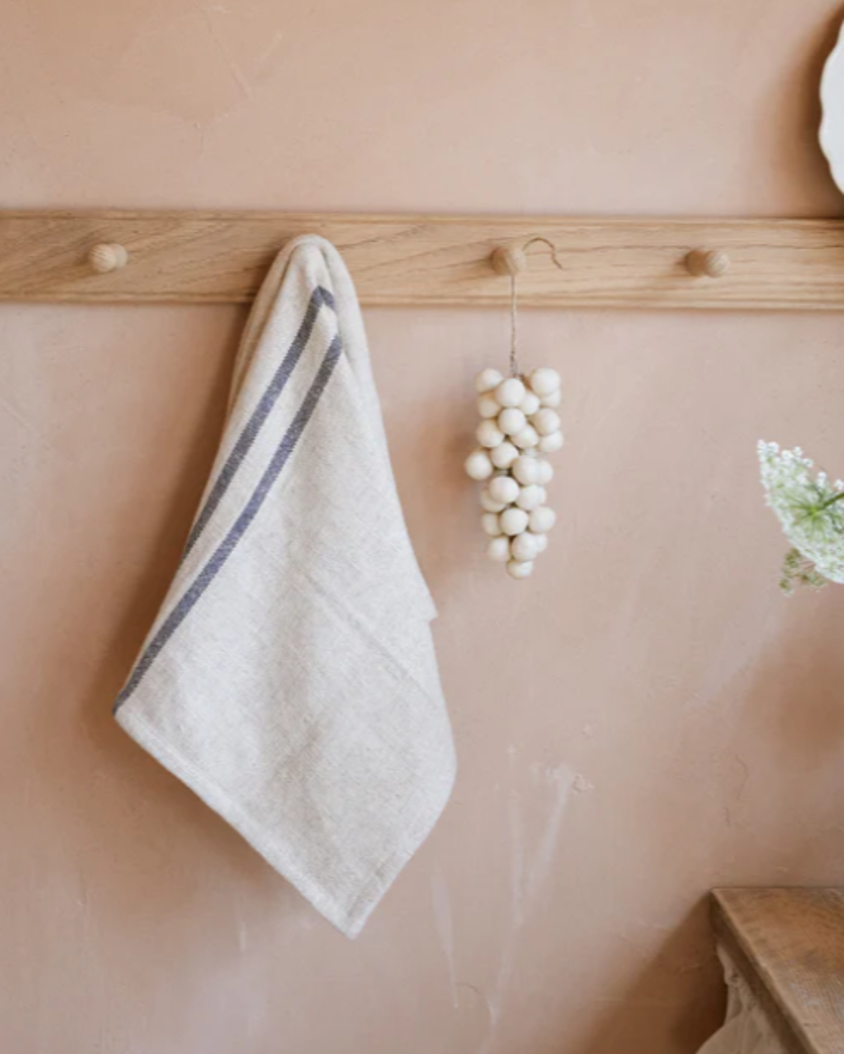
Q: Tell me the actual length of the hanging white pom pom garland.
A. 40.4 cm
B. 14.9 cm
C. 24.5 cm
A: C
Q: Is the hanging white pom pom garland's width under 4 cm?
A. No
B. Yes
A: A
